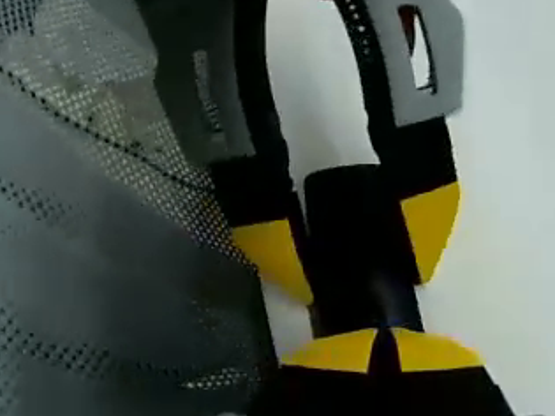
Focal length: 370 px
Question: What's farther from the viewpoint: the remote control at pixel x=358, y=252 or the spot at x=455, y=150?
Answer: The spot at x=455, y=150

Question: Which sits in front relative to the camera, the spot at x=446, y=328 or the spot at x=450, y=182?
Answer: The spot at x=450, y=182

Question: Depth-wise, which is further back, the spot at x=318, y=311 or the spot at x=284, y=71?
Answer: The spot at x=284, y=71

Question: Now find how far the remote control at pixel x=358, y=252 is from the spot at x=446, y=328. (in centimeters) No need to be exact.
Answer: 5 cm

Question: Say the depth of the spot at x=451, y=87. (in centimeters) No need to be exact.
Answer: 9 cm

Question: How far away from the viewer does the spot at x=474, y=265 sit, in centimeters? No need to be exact.
Answer: 14 cm

Question: How far apart, point to point, are the spot at x=451, y=87 and the spot at x=474, y=265, in centimeters? No need to be exact.
Answer: 8 cm

